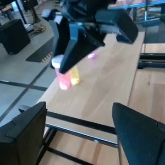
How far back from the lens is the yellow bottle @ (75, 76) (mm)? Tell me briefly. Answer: It's 357 millimetres away.
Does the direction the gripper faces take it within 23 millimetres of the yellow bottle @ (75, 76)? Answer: No.
